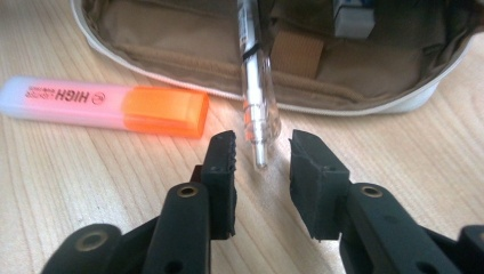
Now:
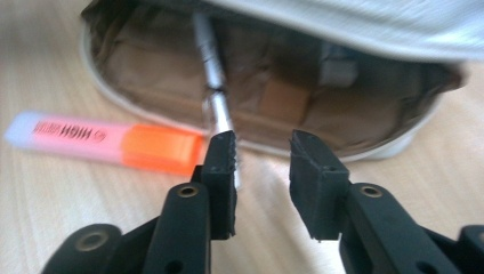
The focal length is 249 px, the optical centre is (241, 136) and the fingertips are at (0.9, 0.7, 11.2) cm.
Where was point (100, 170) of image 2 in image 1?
[100, 135]
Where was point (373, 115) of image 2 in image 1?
[393, 67]
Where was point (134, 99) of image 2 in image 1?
[132, 58]
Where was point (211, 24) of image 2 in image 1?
out of view
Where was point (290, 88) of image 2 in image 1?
[302, 40]
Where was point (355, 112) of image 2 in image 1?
[373, 64]
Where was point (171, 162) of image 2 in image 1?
[178, 124]
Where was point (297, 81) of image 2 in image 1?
[309, 34]
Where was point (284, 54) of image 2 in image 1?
[297, 3]
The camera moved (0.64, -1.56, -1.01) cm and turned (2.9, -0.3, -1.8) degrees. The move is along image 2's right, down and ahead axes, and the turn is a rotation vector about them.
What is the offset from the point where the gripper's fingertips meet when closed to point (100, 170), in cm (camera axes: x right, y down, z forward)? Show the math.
In image 1: (100, 135)
Lens distortion: small
Corrected for the turn = (100, 135) rotated by (-2.9, 0.3, 1.8) degrees = (102, 143)
Shift in y = 143 − 170 = -27 px
Pixels from centre = 143 − 136 = 7 px
Depth = (focal length × move down − pixels from centre × move ahead) / shift = (249 × (-1.56) − 7 × (-1.01)) / (-27) = (-388.44 − (-7.07)) / (-27) = -381.37 / (-27) = 14.1 cm
Right of the camera = (x − centre x) × depth / focal length = (100 − 241) × 14.1 / 249 = -8.0 cm
Down from the camera = (y − centre y) × depth / focal length = (170 − 136) × 14.1 / 249 = 1.9 cm
From the fingertips = (right, down, depth) − fingertips = (-8.0, 1.9, 14.1) − (0.9, 0.7, 11.2) = (-8.9, 1.2, 2.9) cm
Between the fingers? no
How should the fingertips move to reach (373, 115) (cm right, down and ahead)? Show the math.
In image 1: (393, 67)
Lens distortion: small
Corrected for the turn = (393, 67) rotated by (-2.9, 0.3, 1.8) degrees = (395, 85)
Shift in y = 85 − 115 = -30 px
Pixels from centre = 85 − 136 = -51 px
Depth = (focal length × move down − pixels from centre × move ahead) / shift = (249 × (-1.56) − (-51) × (-1.01)) / (-30) = (-388.44 − 51.51) / (-30) = -439.95 / (-30) = 14.7 cm
Right of the camera = (x − centre x) × depth / focal length = (373 − 241) × 14.7 / 249 = 7.8 cm
Down from the camera = (y − centre y) × depth / focal length = (115 − 136) × 14.7 / 249 = -1.2 cm
From the fingertips = (right, down, depth) − fingertips = (7.8, -1.2, 14.7) − (0.9, 0.7, 11.2) = (6.9, -1.9, 3.5) cm
Between the fingers? no
